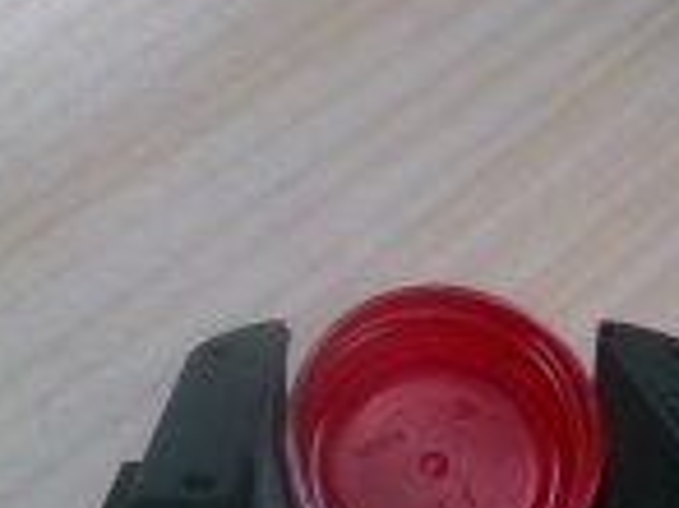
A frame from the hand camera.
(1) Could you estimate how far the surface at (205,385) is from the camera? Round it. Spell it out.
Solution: Nine centimetres
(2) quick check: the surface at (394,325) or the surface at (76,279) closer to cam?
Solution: The surface at (394,325)
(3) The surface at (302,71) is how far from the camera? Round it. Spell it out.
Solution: Fourteen centimetres
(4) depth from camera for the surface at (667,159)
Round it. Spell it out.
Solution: Fourteen centimetres
